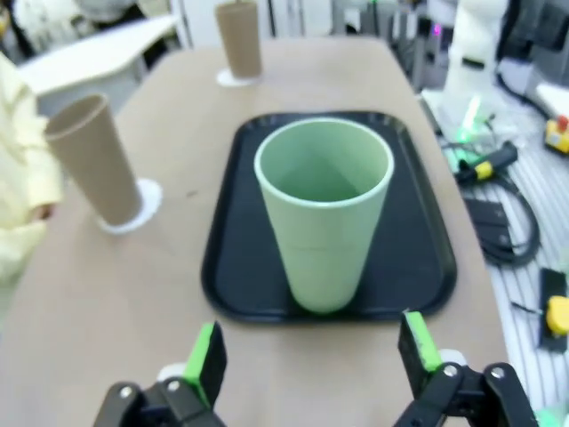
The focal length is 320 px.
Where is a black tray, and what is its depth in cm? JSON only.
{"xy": [410, 273], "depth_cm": 31.6}
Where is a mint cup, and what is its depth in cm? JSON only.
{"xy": [323, 169], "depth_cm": 25.0}
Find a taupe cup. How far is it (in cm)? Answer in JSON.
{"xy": [82, 135], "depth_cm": 27.5}
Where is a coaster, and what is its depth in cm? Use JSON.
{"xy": [151, 190], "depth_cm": 42.7}
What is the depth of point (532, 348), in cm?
36.1
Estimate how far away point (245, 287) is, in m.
0.322
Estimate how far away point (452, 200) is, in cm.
37.3
